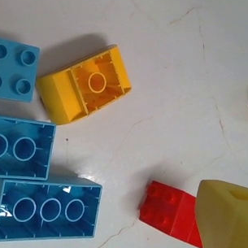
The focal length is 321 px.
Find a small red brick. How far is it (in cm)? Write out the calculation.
Location: (171, 210)
Edges: (167, 234), (184, 191)
Size in pixels = √((184 − 167)² + (234 − 191)²) = 46 px
Real size ≈ 3.1 cm
Distance = focal length × real size ÷ size in pixels = 321 × 3.1 ÷ 46 = 21.6 cm
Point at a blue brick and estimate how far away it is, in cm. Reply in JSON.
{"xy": [43, 210], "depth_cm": 18.1}
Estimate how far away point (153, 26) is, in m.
0.25
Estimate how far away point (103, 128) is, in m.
0.23
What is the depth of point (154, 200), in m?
0.24
